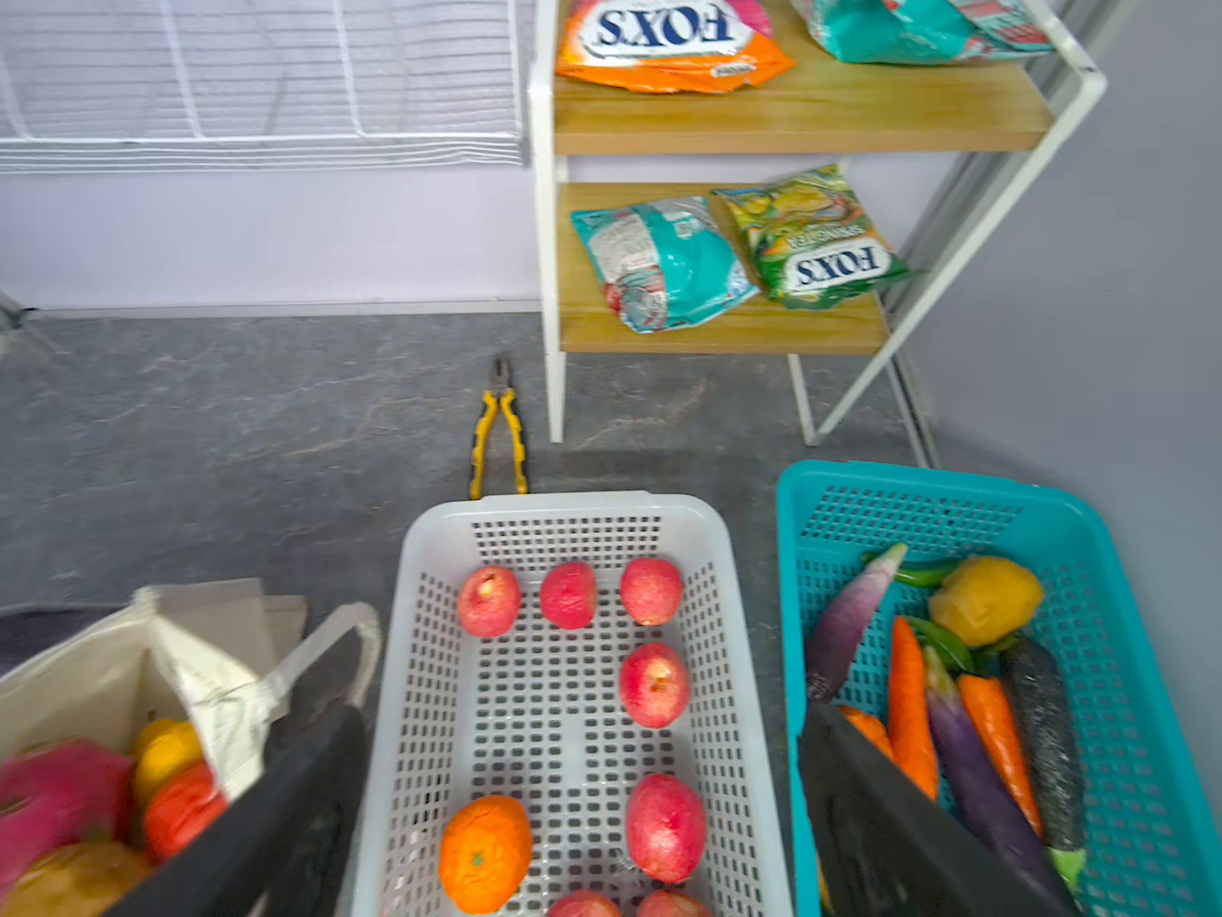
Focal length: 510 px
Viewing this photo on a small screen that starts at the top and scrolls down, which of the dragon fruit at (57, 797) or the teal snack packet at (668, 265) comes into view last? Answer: the dragon fruit
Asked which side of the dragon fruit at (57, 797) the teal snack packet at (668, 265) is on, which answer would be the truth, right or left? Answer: right
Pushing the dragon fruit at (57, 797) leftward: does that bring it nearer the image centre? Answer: no
